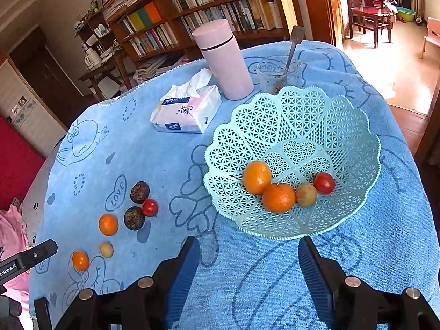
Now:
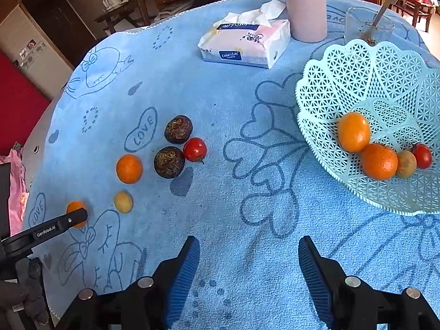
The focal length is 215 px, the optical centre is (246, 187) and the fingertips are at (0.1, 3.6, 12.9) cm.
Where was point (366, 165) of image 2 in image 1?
[266, 204]
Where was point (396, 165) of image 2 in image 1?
[293, 198]
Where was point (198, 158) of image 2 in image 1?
[152, 214]
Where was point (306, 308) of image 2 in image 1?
[230, 320]
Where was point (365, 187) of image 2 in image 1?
[264, 221]
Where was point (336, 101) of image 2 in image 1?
[249, 153]
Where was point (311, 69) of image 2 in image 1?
[221, 132]
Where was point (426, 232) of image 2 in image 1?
[334, 250]
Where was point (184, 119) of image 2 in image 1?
[142, 184]
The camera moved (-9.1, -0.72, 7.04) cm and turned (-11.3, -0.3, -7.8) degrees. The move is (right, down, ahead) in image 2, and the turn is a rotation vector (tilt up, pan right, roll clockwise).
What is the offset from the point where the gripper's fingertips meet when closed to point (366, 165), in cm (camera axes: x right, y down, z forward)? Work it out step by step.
Same point in image 1: (266, 204)
Lens distortion: too large to triangulate
Depth ≈ 18.3 cm
Right of the camera ≈ 11.5 cm
Down from the camera ≈ -2.0 cm
From the fingertips = (right, down, depth) - fingertips = (11.5, -2.0, 18.3) - (0.1, 3.6, 12.9) = (11.4, -5.6, 5.4) cm
Is that point where the fingertips would close? no
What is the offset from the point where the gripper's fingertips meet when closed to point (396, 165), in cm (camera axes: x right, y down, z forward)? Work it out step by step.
Same point in image 1: (293, 198)
Lens distortion: too large to triangulate
Depth ≈ 16.8 cm
Right of the camera ≈ 14.2 cm
Down from the camera ≈ -2.1 cm
From the fingertips = (right, down, depth) - fingertips = (14.2, -2.1, 16.8) - (0.1, 3.6, 12.9) = (14.1, -5.7, 3.9) cm
Is that point where the fingertips would close? no
